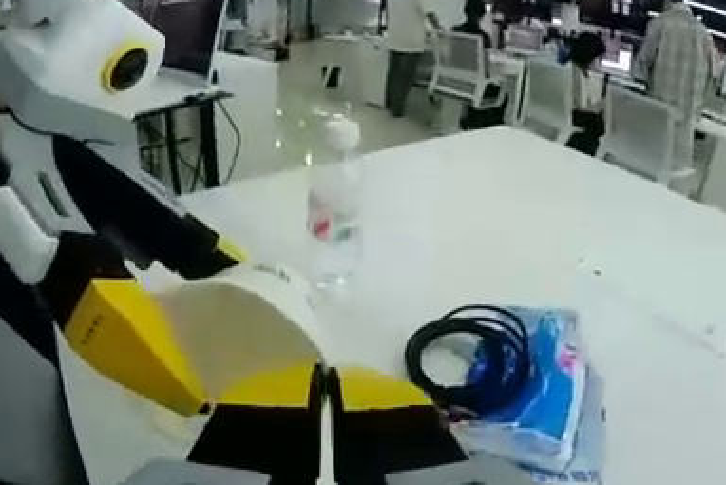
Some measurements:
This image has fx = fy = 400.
Not the length, the width: how wide is the bottle at pixel [337, 242]?
(a) 0.005 m
(b) 0.023 m
(c) 0.050 m
(d) 0.011 m
c
